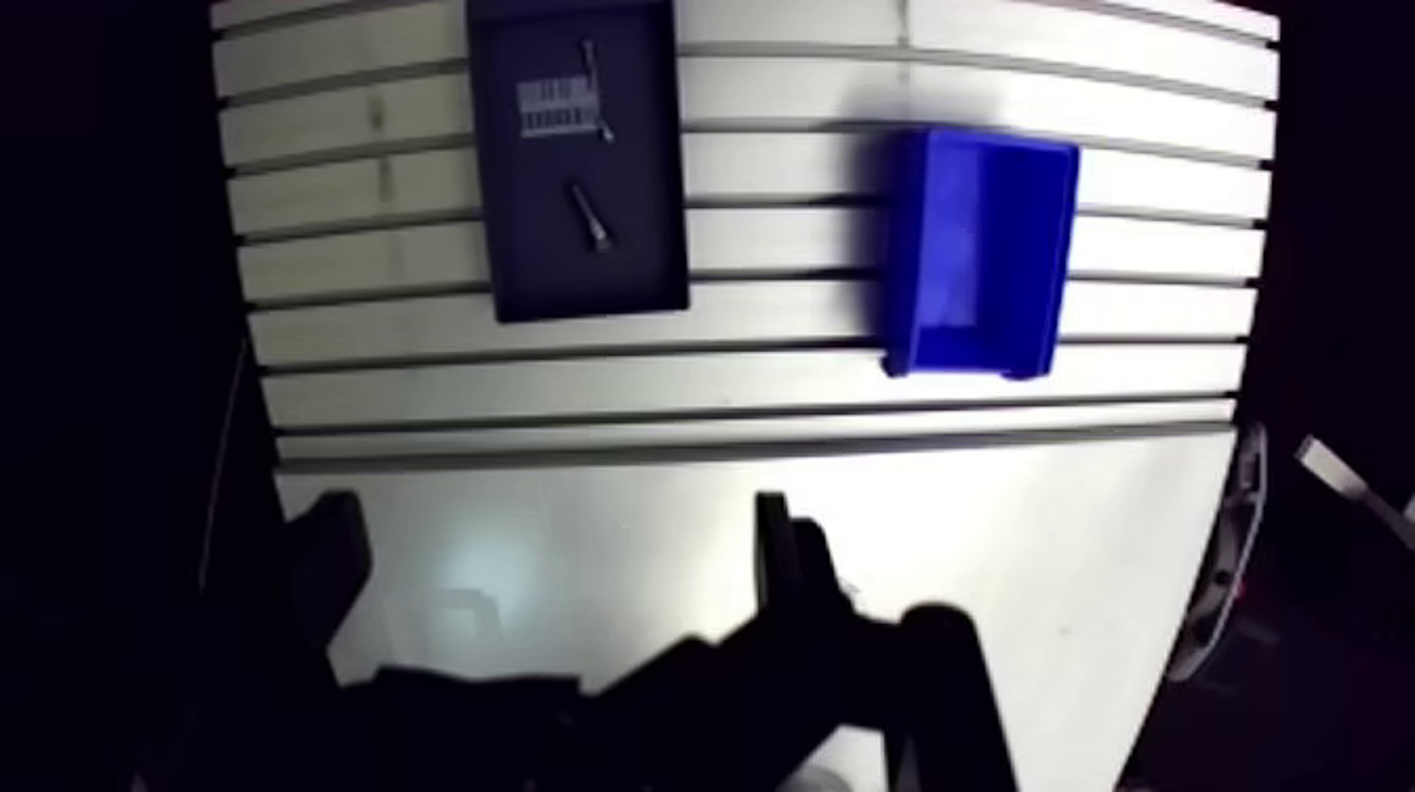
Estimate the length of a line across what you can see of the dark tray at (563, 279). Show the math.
Actual size ≈ 12.6 cm
Edge pixels: (479, 162), (679, 149)
Size in pixels = √((679 - 479)² + (162 - 149)²) = 200 px
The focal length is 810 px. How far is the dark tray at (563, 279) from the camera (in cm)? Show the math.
Depth = focal length × actual size / size in pixels = 810 × 12.6 / 200 = 51.0 cm
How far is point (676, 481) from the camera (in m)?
0.576
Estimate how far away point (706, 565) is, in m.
0.605
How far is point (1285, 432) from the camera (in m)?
1.609
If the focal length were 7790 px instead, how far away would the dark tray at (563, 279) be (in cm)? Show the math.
Depth = focal length × actual size / size in pixels = 7790 × 12.6 / 200 = 490.8 cm
